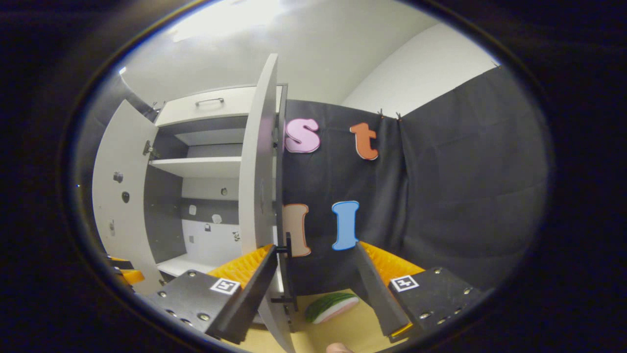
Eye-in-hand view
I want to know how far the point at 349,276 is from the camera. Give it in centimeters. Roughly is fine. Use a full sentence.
The distance from the camera to the point at 349,276 is 79 centimetres.
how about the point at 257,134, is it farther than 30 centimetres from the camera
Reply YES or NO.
NO.
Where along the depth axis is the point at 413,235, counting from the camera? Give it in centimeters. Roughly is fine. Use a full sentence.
The camera sees the point at 413,235 at a depth of 76 centimetres.
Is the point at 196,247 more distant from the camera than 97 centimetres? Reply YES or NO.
NO.
